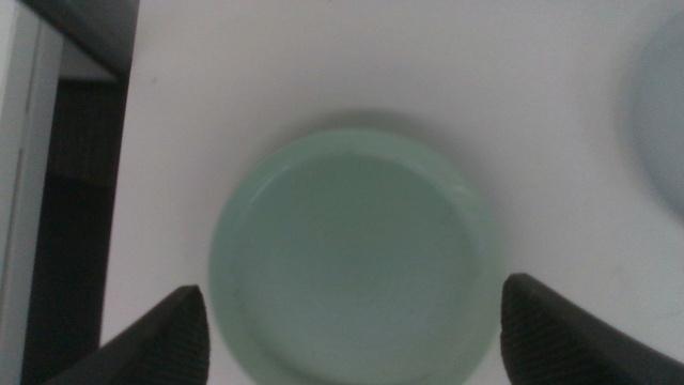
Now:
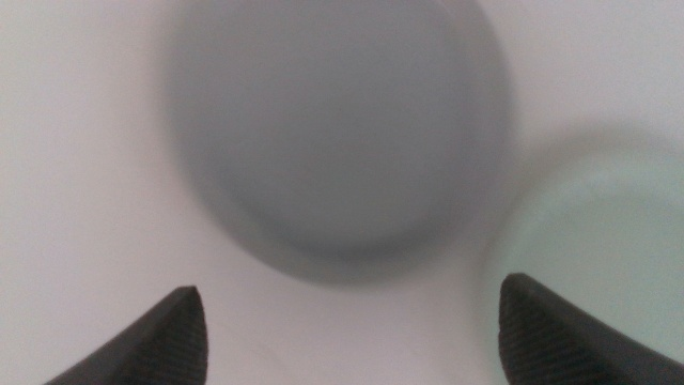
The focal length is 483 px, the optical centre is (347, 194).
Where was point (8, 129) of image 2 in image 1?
[507, 55]
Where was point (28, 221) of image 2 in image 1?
[502, 123]
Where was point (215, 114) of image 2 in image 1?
[660, 93]
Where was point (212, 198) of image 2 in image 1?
[640, 153]
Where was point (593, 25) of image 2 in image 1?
out of view
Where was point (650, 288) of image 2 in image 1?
out of view
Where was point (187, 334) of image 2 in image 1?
on the gripper
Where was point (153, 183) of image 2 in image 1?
[599, 127]
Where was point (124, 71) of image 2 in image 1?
[602, 41]
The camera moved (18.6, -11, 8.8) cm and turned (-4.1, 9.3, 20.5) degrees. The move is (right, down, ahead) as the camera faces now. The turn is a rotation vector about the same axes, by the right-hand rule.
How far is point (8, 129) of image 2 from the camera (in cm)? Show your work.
In image 1: (507, 55)
Lens distortion: small
Without the rotation = (507, 55) rotated by (4.1, -9.3, -20.5) degrees = (365, -11)
Shift in x = 365 − 8 = 357 px
Pixels from centre = 365 − 347 = 18 px
Depth = (focal length × move right − pixels from centre × move ahead) ÷ shift = (483 × 18.6 − 18 × 8.8) ÷ 357 = (8983.8 − 158.4) ÷ 357 = 8825.4 ÷ 357 = 24.7 cm
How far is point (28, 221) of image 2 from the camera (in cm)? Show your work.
In image 1: (502, 123)
Lens distortion: small
Without the rotation = (502, 123) rotated by (4.1, -9.3, -20.5) degrees = (383, 55)
Shift in x = 383 − 28 = 355 px
Pixels from centre = 383 − 347 = 36 px
Depth = (focal length × move right − pixels from centre × move ahead) ÷ shift = (483 × 18.6 − 36 × 8.8) ÷ 355 = (8983.8 − 316.8) ÷ 355 = 8667 ÷ 355 = 24.4 cm
